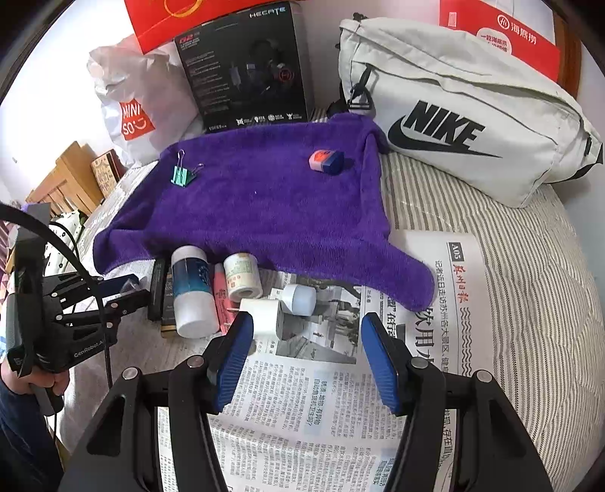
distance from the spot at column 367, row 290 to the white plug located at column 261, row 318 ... 9 centimetres
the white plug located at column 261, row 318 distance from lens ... 15 centimetres
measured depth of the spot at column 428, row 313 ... 16 centimetres
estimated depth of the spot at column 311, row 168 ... 27 centimetres
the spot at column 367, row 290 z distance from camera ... 18 centimetres
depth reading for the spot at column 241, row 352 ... 9 centimetres
